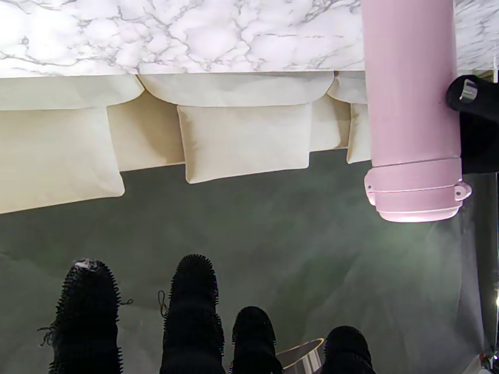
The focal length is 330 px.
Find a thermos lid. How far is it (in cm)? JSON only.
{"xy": [417, 190], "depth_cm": 25.1}
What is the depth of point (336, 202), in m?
0.867
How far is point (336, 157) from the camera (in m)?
0.840
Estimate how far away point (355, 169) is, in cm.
88.0
